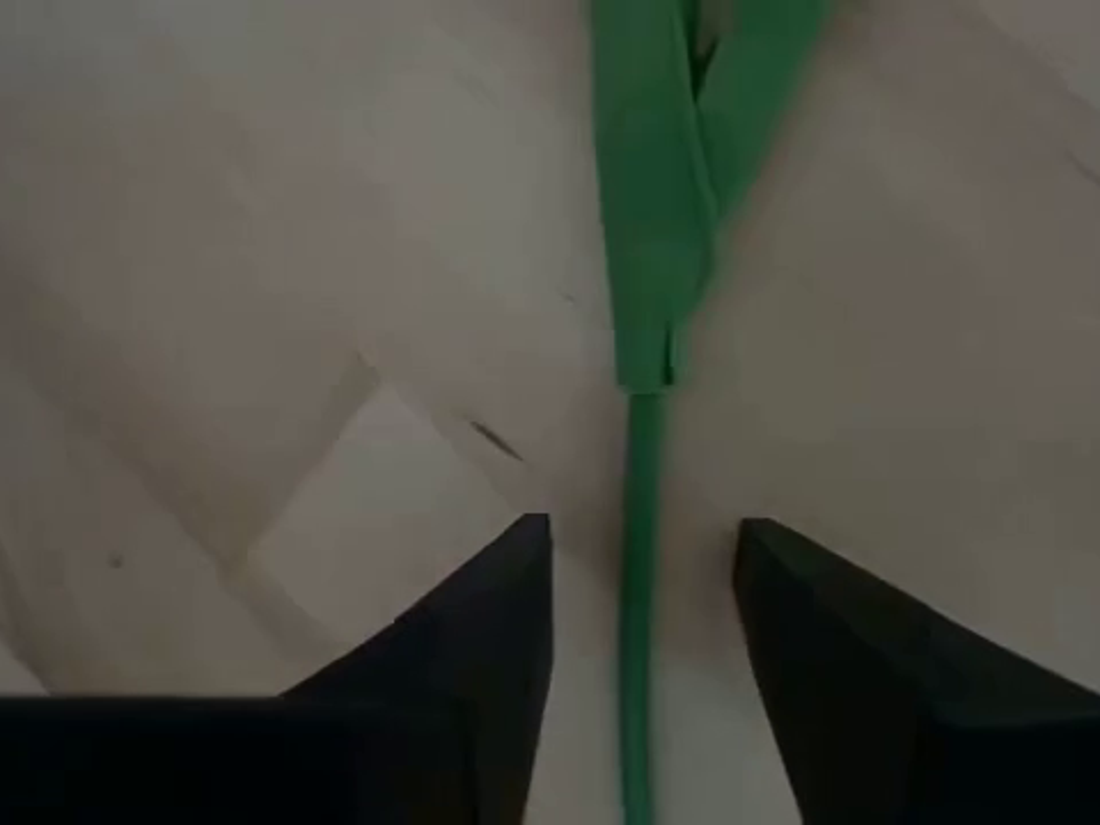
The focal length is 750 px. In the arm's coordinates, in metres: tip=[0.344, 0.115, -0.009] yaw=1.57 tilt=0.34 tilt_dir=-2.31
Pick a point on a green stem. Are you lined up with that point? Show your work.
Green stem: pixel (647, 404)
Where the gripper would land: (655, 542)
Offset right in the picture ≈ -0.002 m
Offset up in the picture ≈ 0.020 m
Picture right, in the arm's axes = (cos(yaw), sin(yaw)) = (cos(1.57), sin(1.57)) = (0.001, 1.000)
Picture up, in the arm's axes = (-sin(yaw), cos(yaw)) = (-1.000, 0.001)
Move = offset right * picture right + offset up * picture up = -0.002 * (0.001, 1.000) + 0.020 * (-1.000, 0.001) = (-0.020, -0.002) m
New position = tip + move = (0.344, 0.115) + (-0.020, -0.002) = (0.324, 0.113) m
Length of the move = sqrt((-0.020)^2 + (-0.002)^2) = 0.02010 m
Lined up (within 0.02 m)? 0.02010 >= 0.02, so no
